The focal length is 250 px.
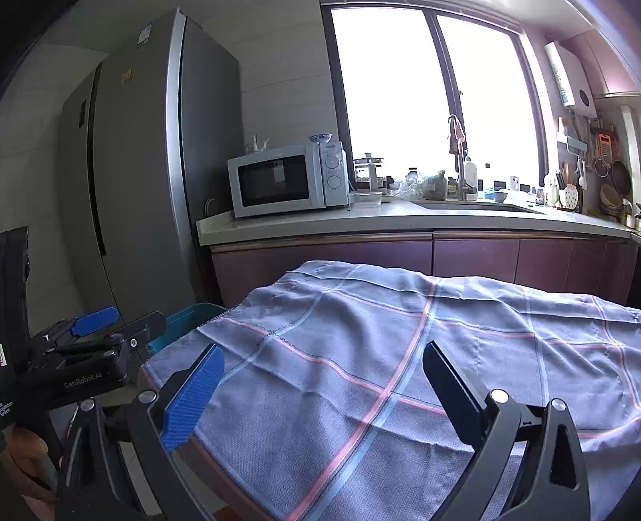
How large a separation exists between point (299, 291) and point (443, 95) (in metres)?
1.437

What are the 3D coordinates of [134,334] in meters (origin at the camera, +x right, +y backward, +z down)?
(-0.122, -0.123, 0.037)

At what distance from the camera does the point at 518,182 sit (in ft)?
3.268

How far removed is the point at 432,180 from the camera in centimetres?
102.2

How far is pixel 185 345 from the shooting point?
304mm

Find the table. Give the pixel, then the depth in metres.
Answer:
(361, 341), 0.290 metres

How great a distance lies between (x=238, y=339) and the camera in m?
0.312

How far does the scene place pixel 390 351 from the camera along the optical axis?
0.268 m

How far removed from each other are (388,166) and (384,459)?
1337 millimetres

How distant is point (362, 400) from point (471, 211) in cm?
76.1

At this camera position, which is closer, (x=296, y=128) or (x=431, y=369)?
(x=431, y=369)

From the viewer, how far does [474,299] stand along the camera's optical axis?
0.326 m

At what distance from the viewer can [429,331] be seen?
0.291 m

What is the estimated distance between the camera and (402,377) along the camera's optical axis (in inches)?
9.01

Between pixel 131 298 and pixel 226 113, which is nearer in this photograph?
pixel 131 298

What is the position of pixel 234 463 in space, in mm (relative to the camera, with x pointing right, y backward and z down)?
(-71, -147, 150)

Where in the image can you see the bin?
(192, 317)

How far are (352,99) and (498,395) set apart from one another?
1.470m

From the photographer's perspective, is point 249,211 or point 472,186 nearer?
point 249,211
